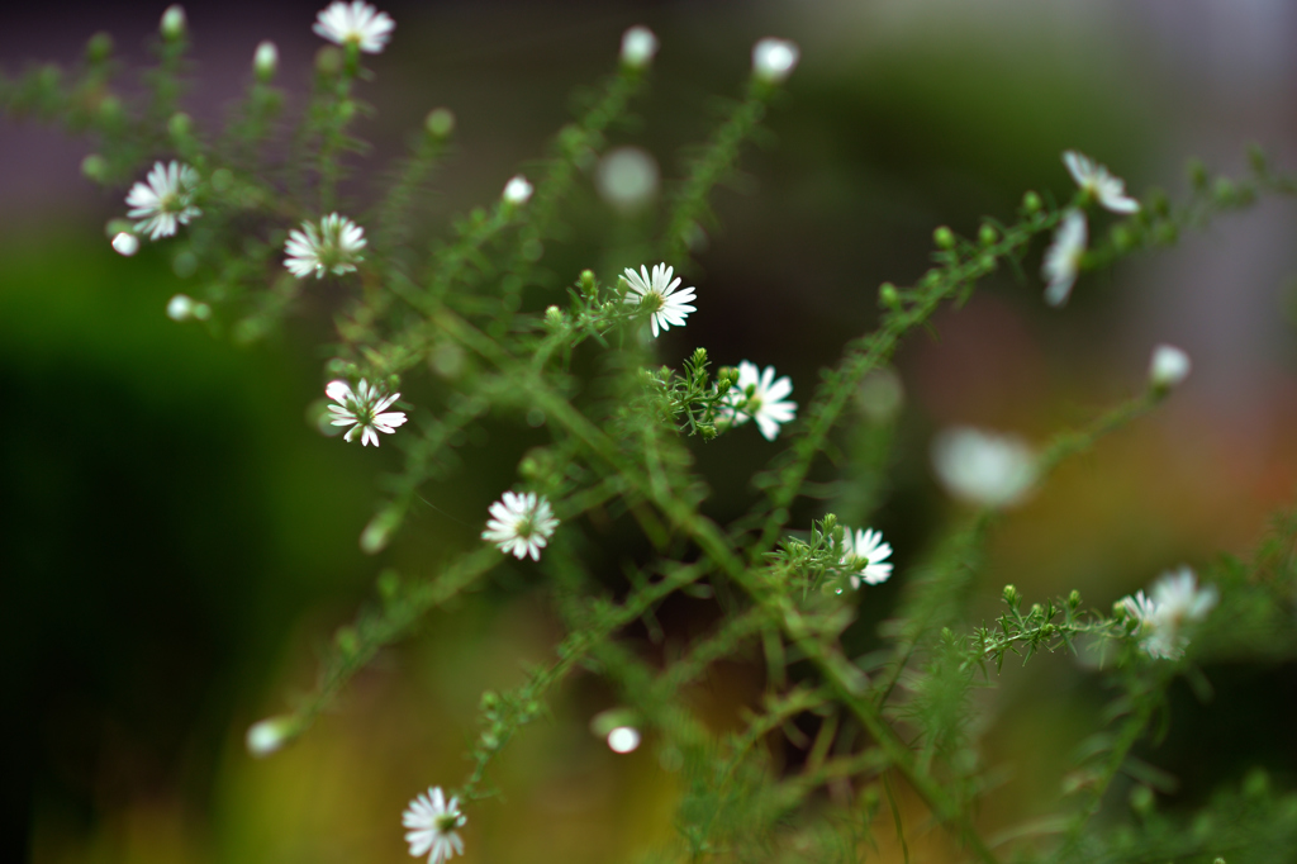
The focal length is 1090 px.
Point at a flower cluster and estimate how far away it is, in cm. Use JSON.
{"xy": [1169, 612], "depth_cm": 19.4}
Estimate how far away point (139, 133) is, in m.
0.192
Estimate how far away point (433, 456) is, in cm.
19.0
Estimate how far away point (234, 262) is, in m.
0.184
